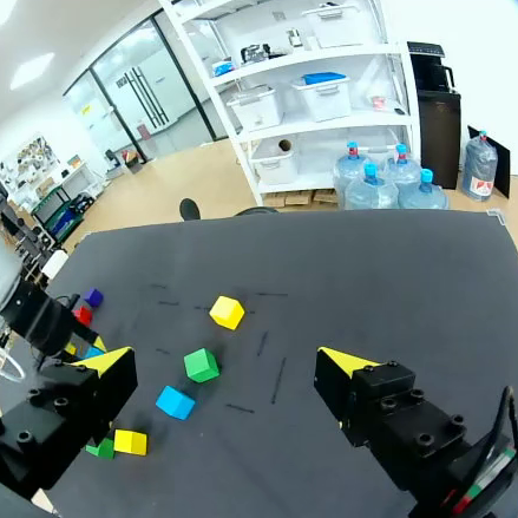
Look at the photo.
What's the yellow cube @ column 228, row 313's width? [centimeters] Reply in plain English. The physical width of the yellow cube @ column 228, row 313 comes out to 4.1 cm.
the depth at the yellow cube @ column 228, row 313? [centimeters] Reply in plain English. Measured from the camera, the yellow cube @ column 228, row 313 is 31.3 cm away.
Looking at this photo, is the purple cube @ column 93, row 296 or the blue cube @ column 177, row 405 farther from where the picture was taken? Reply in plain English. From the camera's viewpoint, the farther of the purple cube @ column 93, row 296 and the blue cube @ column 177, row 405 is the purple cube.
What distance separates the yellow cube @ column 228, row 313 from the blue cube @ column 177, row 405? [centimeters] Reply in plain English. The distance of the yellow cube @ column 228, row 313 from the blue cube @ column 177, row 405 is about 13.2 cm.
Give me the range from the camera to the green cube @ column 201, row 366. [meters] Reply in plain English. Along the camera's viewing axis, the green cube @ column 201, row 366 is 0.274 m out.
